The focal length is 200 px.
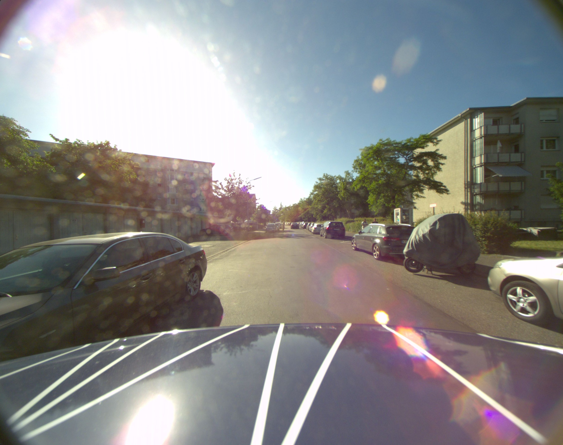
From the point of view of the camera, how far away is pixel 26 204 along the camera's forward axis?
8.49m

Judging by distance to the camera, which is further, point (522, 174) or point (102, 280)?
point (522, 174)

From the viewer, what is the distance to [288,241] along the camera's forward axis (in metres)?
17.4

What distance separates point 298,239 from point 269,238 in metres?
3.39

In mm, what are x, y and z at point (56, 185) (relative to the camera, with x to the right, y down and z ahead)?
(-25061, -4385, 21903)

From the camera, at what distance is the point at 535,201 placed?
18314 mm

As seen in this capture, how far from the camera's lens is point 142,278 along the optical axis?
2.83m

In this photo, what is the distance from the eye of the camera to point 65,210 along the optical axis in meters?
10.5

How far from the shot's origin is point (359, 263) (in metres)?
7.64

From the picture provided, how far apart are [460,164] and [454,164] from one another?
83 cm

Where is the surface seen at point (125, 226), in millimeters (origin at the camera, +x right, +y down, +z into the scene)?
(-11457, 138, 14403)

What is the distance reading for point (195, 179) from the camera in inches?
1842

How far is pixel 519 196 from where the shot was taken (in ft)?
61.4

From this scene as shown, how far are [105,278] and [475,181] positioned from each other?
27.8 m

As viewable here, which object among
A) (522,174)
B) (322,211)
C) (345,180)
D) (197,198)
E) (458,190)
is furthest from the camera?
(322,211)

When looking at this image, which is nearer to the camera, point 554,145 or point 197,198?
point 554,145

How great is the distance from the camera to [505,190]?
1848 cm

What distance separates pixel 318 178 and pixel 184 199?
38241mm

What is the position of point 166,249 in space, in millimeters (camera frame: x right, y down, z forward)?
(-2138, 450, 3631)

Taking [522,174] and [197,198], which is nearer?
[522,174]

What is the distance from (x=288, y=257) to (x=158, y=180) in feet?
150

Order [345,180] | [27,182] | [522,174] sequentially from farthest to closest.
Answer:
[345,180], [522,174], [27,182]

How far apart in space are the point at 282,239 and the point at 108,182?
67.3ft
